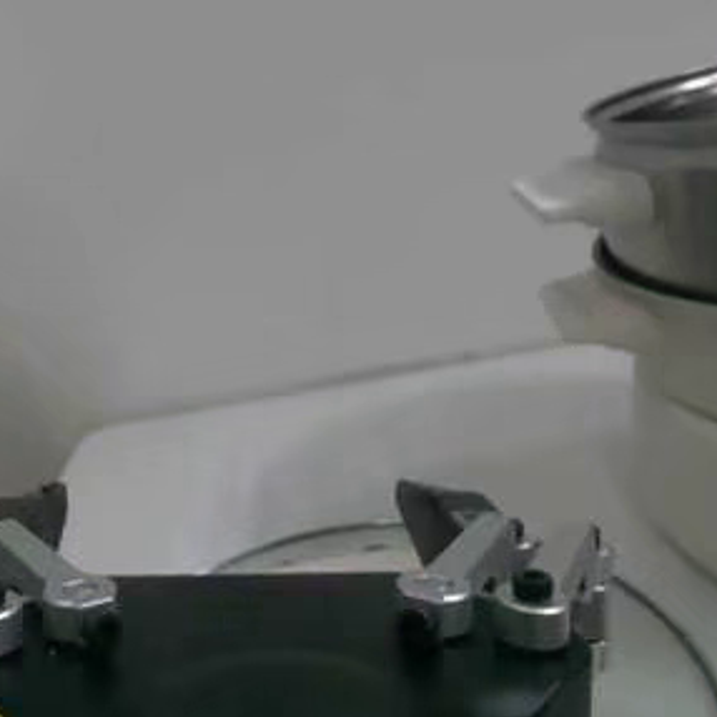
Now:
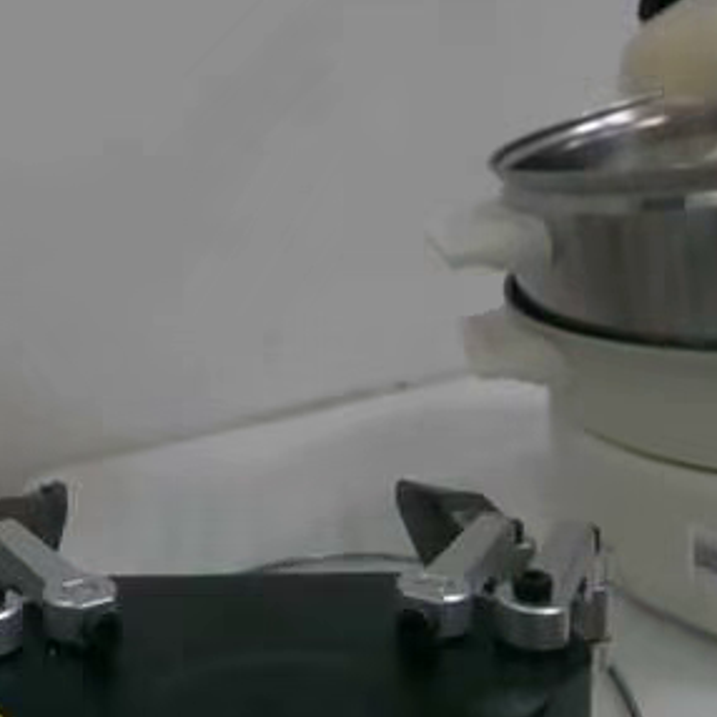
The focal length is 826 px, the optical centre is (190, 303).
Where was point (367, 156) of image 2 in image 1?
[444, 113]
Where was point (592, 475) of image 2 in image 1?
[682, 450]
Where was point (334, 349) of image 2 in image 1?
[401, 314]
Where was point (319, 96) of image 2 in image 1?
[397, 49]
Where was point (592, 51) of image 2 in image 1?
[696, 4]
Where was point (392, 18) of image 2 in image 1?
out of view
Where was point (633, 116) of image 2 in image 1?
out of view
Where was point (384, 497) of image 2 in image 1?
[450, 466]
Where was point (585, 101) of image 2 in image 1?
[684, 59]
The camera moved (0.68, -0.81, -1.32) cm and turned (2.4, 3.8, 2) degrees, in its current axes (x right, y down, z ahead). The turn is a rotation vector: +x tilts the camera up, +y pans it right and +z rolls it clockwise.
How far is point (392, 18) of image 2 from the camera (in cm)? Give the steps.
In image 1: out of view, so can't triangulate
Estimated depth ≈ 67.2 cm
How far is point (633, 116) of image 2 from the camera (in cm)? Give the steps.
In image 1: out of view, so can't triangulate
Estimated depth ≈ 51.5 cm
